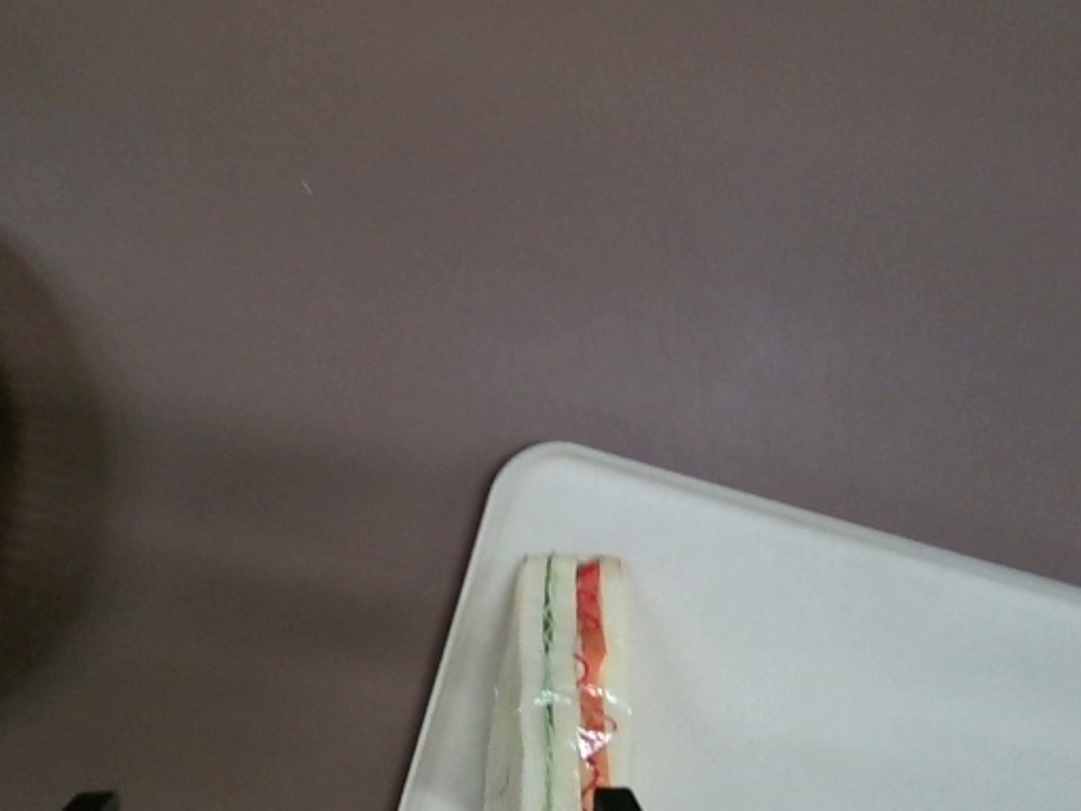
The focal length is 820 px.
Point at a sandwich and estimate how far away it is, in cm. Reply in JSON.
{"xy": [564, 727], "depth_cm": 35.1}
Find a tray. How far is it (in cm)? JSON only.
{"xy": [849, 700], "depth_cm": 40.8}
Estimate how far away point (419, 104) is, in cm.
38.8
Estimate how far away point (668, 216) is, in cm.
39.2
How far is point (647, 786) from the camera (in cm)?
41.2
